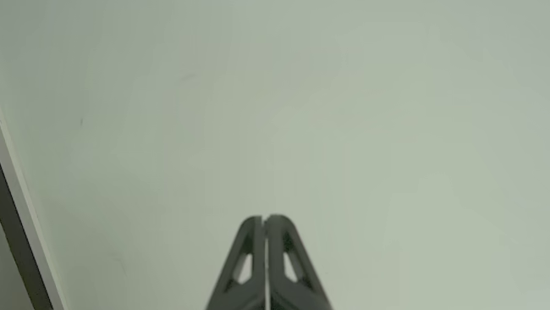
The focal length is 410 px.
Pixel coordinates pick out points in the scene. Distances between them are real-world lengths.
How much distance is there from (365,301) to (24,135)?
2.325 ft

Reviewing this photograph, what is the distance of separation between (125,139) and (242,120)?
7.71 inches

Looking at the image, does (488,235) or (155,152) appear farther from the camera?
(488,235)

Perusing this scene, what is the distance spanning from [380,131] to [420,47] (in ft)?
0.444

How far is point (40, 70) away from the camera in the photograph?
623 mm

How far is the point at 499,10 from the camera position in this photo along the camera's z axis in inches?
23.28

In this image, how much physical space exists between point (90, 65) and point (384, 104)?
0.449m

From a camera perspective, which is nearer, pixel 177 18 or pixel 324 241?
pixel 177 18

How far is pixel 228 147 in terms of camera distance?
2.237 feet

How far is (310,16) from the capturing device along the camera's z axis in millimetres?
596

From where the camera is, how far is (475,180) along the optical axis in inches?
27.86

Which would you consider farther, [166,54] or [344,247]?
[344,247]

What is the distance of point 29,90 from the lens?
25.01 inches

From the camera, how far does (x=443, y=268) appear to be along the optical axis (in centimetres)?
79.1

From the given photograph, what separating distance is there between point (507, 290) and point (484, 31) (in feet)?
1.696

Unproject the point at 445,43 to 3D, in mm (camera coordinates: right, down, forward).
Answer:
(241, -156, 612)

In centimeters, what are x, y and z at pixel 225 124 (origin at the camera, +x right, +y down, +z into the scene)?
(-7.9, -4.8, 66.3)

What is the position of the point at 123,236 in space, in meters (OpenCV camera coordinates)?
(-0.287, 0.156, 0.761)

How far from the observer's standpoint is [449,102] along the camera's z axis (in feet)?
2.130

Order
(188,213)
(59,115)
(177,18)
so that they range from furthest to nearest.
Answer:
(188,213) → (59,115) → (177,18)

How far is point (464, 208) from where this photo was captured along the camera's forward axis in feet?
2.402

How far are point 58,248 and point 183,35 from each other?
1.595ft

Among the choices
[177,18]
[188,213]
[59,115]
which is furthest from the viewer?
[188,213]
